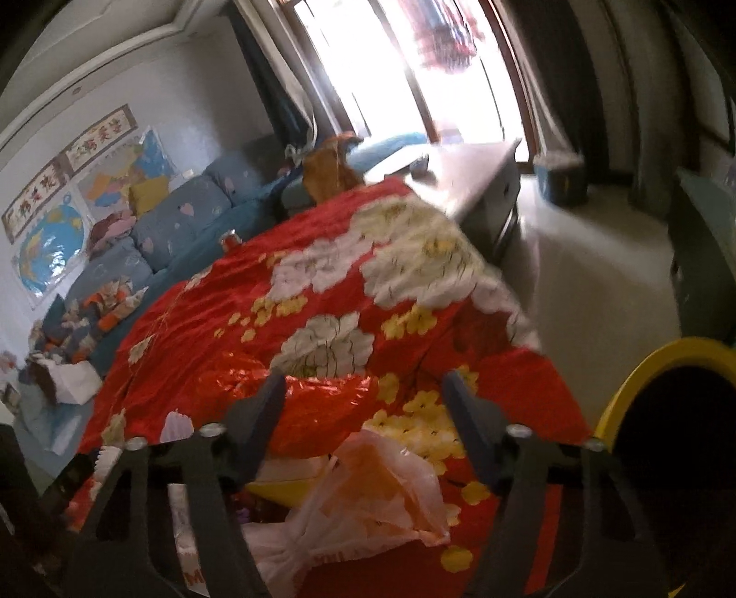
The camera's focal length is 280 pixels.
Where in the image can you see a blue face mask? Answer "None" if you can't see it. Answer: None
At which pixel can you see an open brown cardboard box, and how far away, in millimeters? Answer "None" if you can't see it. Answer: None
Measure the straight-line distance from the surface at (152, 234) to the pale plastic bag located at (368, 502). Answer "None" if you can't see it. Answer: 2631 millimetres
